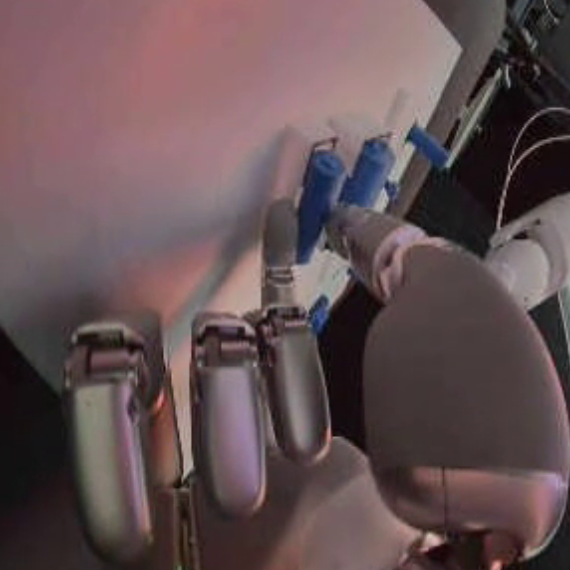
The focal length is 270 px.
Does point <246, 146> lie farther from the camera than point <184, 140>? yes
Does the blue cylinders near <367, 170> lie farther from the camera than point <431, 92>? no
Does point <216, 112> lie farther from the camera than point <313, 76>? no
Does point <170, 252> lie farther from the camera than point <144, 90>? yes
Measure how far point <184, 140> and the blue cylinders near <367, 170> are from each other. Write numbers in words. four inches
